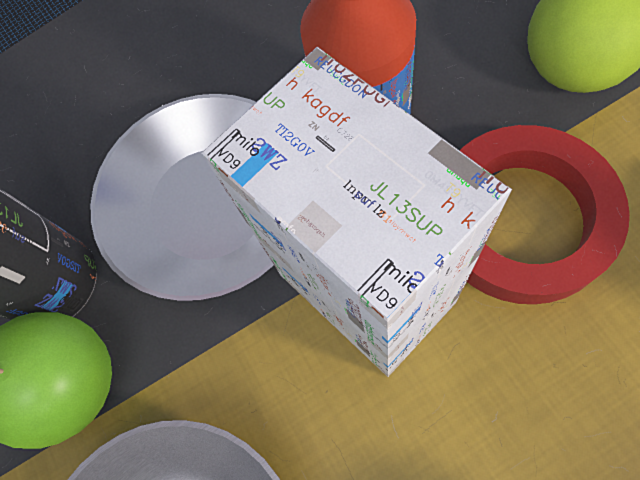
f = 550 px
The depth gap between the surface at <383, 168> and the farther plate at <175, 205> is 19.1 centimetres.
As for the box at <358, 205> and the surface at <612, 366>, the farther away is the surface at <612, 366>.
From the look of it, the surface at <515, 347> is 33.1 centimetres from the camera.
The camera's distance to the surface at <48, 397> comes out to 28.9 centimetres.
As the crow flies, the plate at <175, 205> to the box at <358, 205> is 22.7 centimetres.
The surface at <410, 171> sits 19.4 centimetres from the camera.
